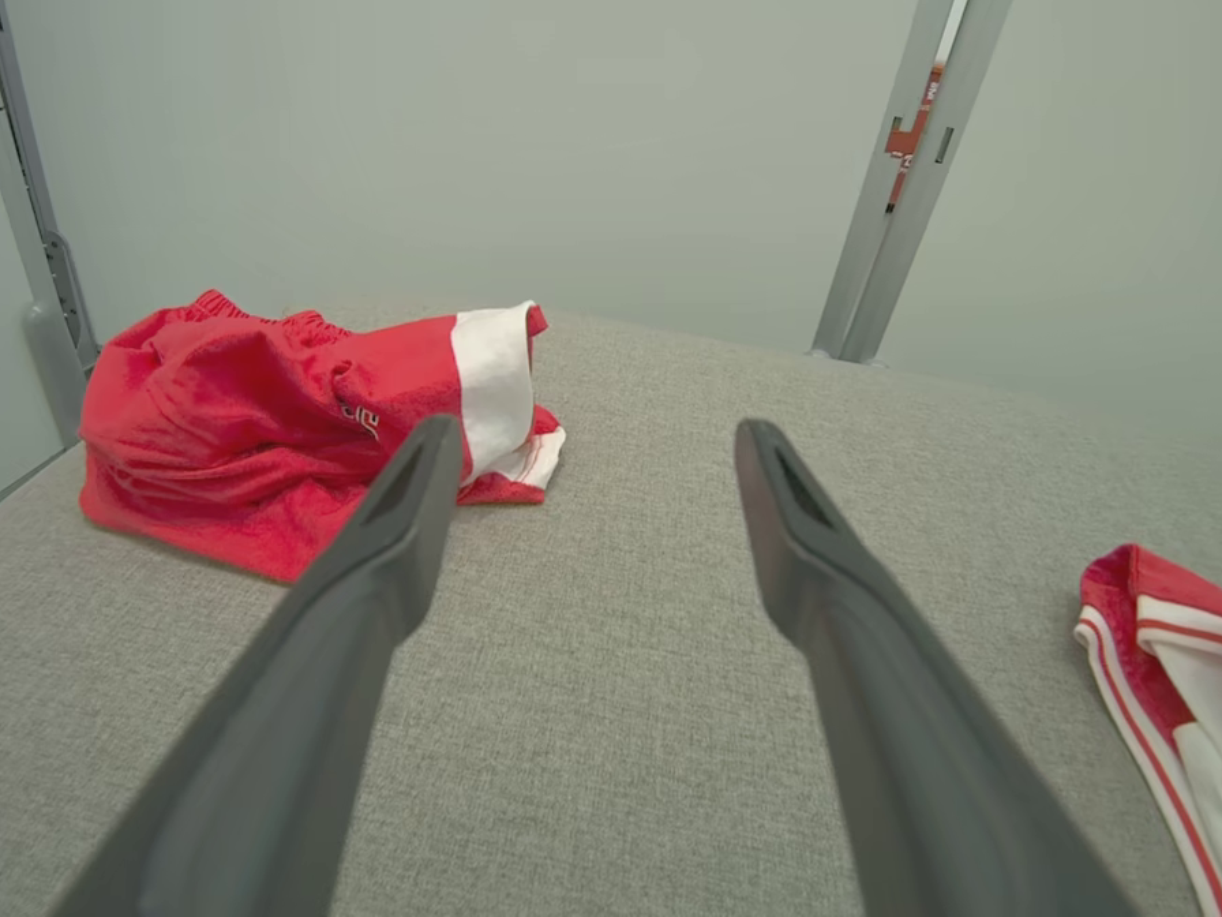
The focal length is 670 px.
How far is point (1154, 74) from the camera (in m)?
0.59
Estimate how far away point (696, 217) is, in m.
0.72
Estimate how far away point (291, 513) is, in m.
0.25
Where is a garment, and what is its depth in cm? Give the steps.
Position in the image: (252, 414)
Endpoints: (81, 429), (560, 448)
Apparent size = sqrt((560 - 81)^2 + (448 - 429)^2) = 479 px
Physical size: about 18.8 cm
Depth = focal length * physical size / apparent size = 670 * 18.8 / 479 = 26.3 cm
